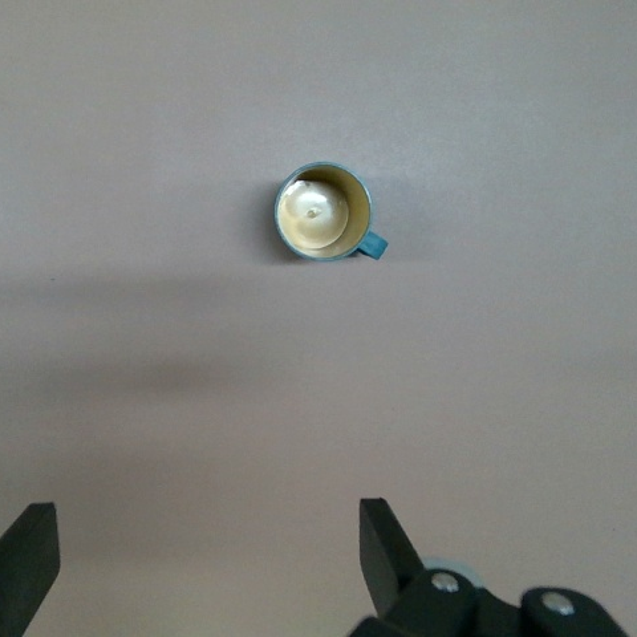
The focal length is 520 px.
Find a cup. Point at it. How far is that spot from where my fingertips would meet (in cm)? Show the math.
Where the fingertips would meet: pixel (211, 507), depth ≈ 16.4 cm
Cup: pixel (323, 206), depth ≈ 51.8 cm
Forward = object depth - fingertip depth = 51.8 - 16.4 = 35.4 cm
Right of the fingertips ≈ 9.0 cm
Down from the fingertips ≈ -17.5 cm
Distance = √(forward² + right² + down²) = √(35.4² + 9.0² + (-17.5)²) = 40.5 cm
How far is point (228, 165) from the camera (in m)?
0.515
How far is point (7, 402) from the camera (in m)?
0.574
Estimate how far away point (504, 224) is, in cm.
51.6
